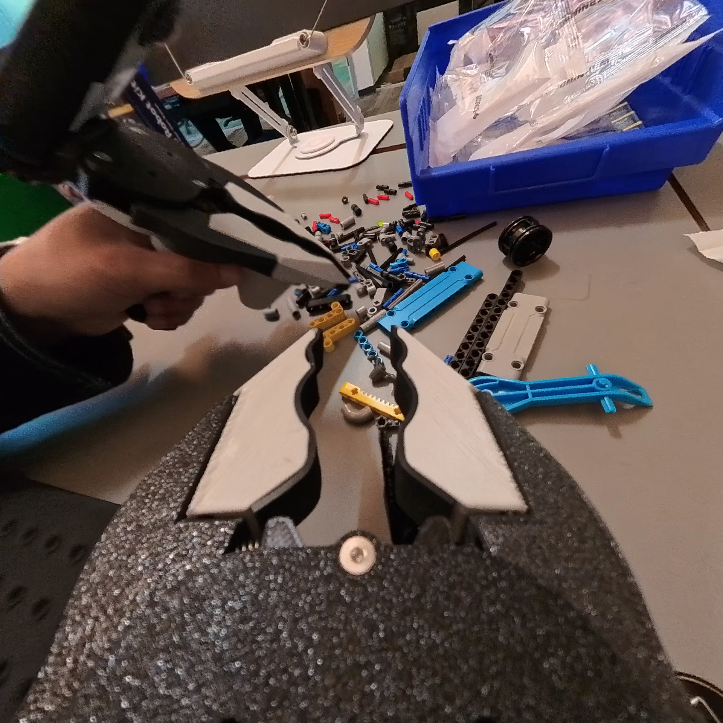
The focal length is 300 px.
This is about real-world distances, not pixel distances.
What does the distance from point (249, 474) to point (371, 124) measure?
2.033ft

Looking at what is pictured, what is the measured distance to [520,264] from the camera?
23.2 cm

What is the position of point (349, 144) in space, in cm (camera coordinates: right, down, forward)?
(-2.0, -34.9, 48.7)

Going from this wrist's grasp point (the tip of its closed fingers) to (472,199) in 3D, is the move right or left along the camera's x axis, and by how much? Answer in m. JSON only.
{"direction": "right", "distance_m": 0.101}

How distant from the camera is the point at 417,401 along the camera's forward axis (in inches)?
3.59

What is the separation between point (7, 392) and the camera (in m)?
0.20

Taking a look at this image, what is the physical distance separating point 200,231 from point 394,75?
4.24 meters

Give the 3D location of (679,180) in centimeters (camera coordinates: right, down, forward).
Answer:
(26.2, -14.9, 25.0)

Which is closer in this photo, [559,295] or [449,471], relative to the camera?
[449,471]

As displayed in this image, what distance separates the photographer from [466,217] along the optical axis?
0.29m

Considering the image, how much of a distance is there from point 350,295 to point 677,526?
9.09 inches

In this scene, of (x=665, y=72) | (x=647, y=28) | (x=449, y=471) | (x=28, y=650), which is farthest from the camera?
(x=665, y=72)

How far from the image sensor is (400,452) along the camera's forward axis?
75 millimetres

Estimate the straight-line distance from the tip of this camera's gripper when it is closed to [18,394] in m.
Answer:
0.23

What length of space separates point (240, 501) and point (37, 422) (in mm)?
333

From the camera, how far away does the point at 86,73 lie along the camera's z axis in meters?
0.12

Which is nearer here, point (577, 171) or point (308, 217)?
point (577, 171)

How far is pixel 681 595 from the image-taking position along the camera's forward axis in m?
0.11

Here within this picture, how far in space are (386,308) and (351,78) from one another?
153.34 inches

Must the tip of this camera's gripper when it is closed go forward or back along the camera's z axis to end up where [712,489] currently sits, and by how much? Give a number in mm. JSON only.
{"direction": "back", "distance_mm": 23}

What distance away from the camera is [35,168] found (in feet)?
0.48

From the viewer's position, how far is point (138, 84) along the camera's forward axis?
0.45 meters

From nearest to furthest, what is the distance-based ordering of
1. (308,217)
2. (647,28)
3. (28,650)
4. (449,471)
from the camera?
(449,471) → (28,650) → (647,28) → (308,217)

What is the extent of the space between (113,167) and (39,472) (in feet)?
0.77

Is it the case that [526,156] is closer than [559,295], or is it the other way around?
[559,295]

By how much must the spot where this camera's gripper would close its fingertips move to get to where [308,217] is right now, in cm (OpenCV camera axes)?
(-6.6, -16.4, 22.5)

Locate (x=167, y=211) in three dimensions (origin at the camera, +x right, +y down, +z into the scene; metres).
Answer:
(-0.100, -0.077, 0.156)
